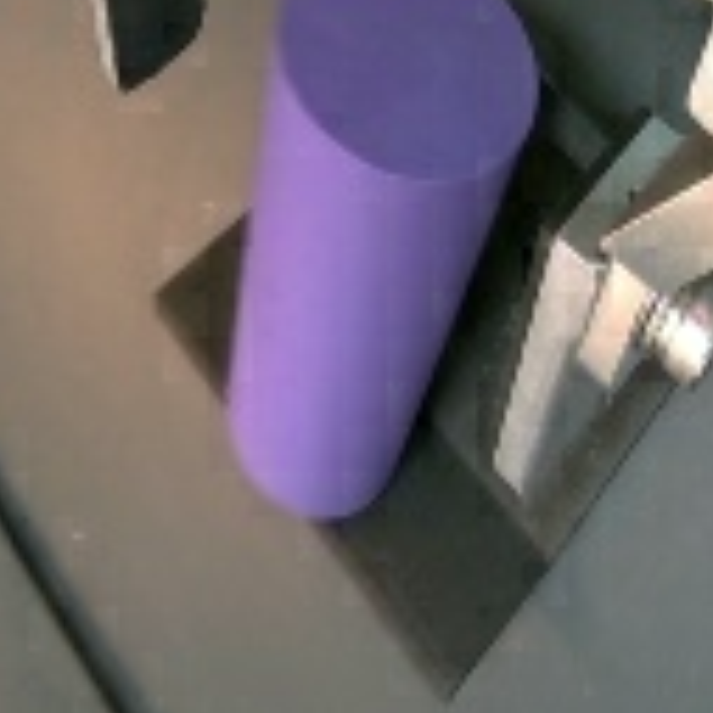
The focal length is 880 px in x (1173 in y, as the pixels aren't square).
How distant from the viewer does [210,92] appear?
0.285m

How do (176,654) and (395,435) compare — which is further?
(176,654)

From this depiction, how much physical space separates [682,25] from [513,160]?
0.284ft

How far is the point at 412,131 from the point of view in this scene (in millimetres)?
153

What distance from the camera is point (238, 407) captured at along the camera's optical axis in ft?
0.728

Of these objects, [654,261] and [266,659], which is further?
[266,659]

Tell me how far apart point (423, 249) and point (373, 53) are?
0.028 metres

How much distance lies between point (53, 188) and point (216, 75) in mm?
80

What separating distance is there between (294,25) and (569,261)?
0.242ft

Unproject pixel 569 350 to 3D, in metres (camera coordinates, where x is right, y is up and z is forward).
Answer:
(0.027, 0.000, 0.114)

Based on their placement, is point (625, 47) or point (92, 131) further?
point (92, 131)

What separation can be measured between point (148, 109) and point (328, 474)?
0.137 metres

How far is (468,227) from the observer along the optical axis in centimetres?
16.2

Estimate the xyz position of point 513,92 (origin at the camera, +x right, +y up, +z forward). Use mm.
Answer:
(28, 36, 162)

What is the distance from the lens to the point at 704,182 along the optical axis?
0.095 m

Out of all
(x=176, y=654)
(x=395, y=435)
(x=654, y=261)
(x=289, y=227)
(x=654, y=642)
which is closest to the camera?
(x=654, y=261)

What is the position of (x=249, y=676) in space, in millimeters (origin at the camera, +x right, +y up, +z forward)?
(-36, -82, 294)

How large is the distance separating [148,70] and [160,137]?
0.135m

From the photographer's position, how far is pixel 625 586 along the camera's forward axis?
0.771 ft

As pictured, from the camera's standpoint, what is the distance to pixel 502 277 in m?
0.237

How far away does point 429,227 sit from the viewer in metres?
0.157

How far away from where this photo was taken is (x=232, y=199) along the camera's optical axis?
11.19 inches

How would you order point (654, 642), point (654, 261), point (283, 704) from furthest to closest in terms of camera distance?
point (283, 704) → point (654, 642) → point (654, 261)
